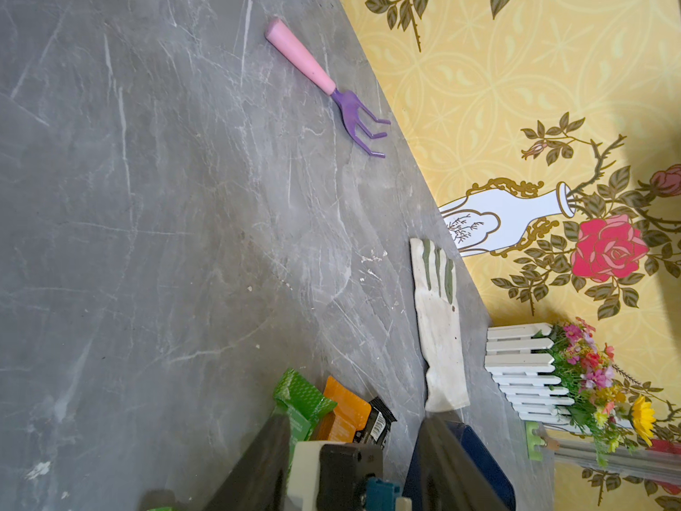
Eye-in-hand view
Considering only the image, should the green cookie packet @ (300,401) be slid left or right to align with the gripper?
right
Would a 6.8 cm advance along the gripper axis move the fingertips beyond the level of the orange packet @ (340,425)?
no
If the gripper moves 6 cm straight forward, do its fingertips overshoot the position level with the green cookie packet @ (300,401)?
no
